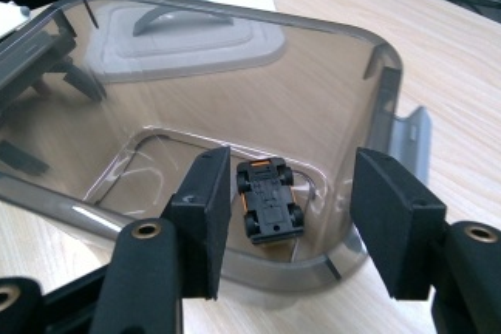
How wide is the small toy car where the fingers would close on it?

1.4 inches.

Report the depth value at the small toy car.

9.6 inches.

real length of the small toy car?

2.5 inches.

